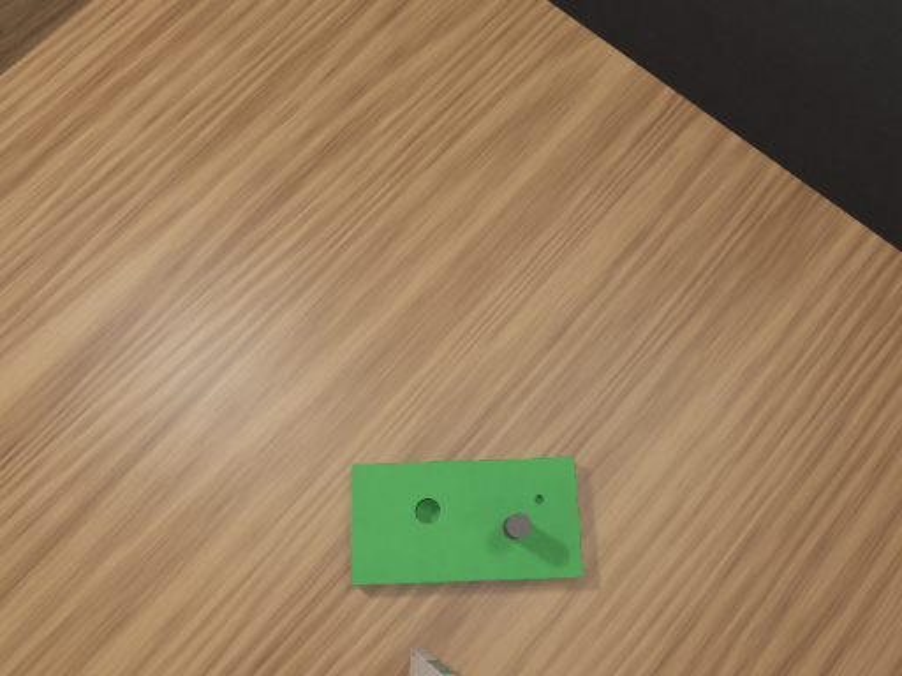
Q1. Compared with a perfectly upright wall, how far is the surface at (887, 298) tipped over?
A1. 90 deg

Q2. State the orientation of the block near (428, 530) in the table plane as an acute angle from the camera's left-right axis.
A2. 2 deg

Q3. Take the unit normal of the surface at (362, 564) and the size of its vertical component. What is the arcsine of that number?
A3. 90 deg

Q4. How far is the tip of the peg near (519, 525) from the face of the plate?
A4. 4 cm

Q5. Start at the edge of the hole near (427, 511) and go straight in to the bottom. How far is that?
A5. 2 cm

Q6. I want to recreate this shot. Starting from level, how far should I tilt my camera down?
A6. 74 deg

